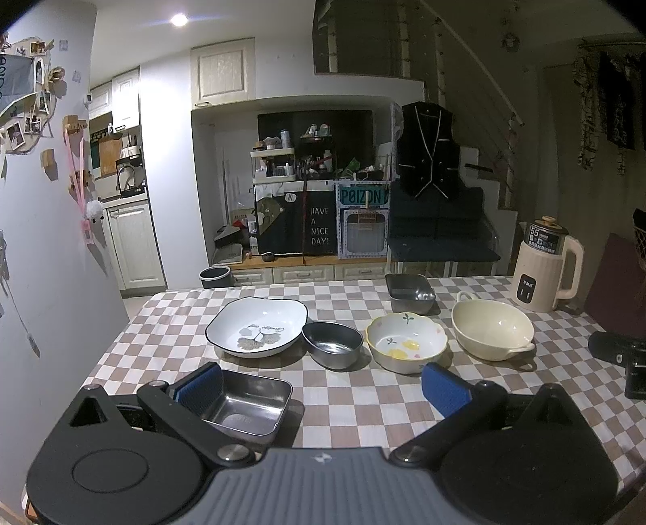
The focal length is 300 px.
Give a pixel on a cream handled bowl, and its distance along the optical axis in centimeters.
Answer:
[491,329], 52.7 centimeters

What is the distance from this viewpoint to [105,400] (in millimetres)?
70

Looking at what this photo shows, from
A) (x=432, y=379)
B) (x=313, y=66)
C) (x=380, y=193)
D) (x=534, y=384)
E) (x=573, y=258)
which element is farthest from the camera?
(x=380, y=193)

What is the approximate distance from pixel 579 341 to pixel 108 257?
1536mm

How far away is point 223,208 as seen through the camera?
228.2 centimetres

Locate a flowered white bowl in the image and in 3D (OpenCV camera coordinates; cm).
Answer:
(406, 341), at (14.7, 8.3, 50.8)

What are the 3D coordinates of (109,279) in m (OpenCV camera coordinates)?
(-0.866, -0.060, 1.003)

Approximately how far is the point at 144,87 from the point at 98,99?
52.1 centimetres

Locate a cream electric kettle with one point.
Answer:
(547,267)

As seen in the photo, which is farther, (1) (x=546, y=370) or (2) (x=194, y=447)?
(1) (x=546, y=370)

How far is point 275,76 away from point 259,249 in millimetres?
1230

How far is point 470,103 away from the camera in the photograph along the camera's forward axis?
1611 millimetres

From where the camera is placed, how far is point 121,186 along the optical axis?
80.56 inches

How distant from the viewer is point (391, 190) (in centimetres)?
185.9

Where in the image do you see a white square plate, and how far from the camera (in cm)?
[259, 325], 58.3 cm

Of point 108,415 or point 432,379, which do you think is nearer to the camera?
point 108,415

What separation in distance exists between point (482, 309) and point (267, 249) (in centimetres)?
179.5

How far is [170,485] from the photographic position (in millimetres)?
43

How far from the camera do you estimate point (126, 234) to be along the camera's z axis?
1.96 metres

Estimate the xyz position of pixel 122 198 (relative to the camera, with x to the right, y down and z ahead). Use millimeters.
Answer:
(-1513, -723, 1829)

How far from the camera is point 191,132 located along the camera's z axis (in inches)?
65.37

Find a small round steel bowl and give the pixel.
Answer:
(333, 343)
